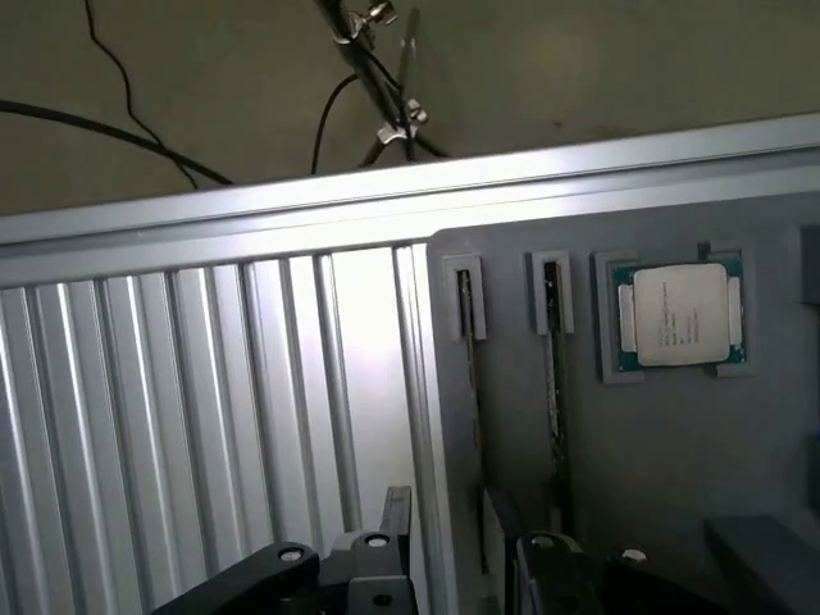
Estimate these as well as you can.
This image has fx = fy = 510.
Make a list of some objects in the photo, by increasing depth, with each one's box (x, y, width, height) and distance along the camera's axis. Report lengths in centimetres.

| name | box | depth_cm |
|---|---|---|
| gray plastic tray | [428, 195, 392, 399] | 23.0 |
| black metal stand | [314, 0, 134, 168] | 40.6 |

